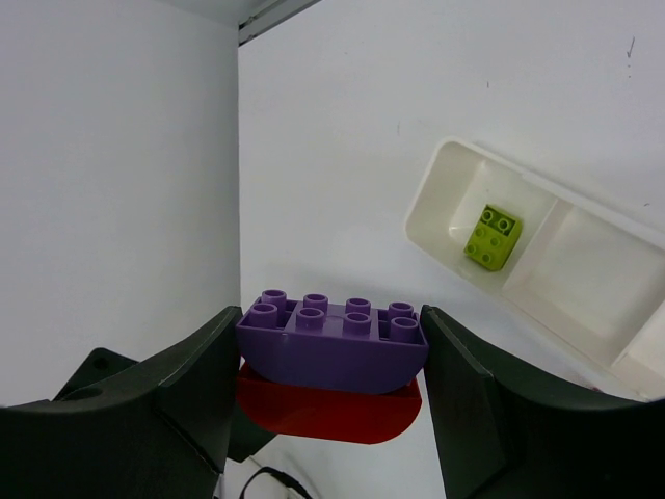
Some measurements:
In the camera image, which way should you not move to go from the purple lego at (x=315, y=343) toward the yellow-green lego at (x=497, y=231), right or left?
Left
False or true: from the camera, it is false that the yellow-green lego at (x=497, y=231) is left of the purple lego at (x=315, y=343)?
True
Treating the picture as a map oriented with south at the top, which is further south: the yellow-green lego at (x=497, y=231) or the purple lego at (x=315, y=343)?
The yellow-green lego
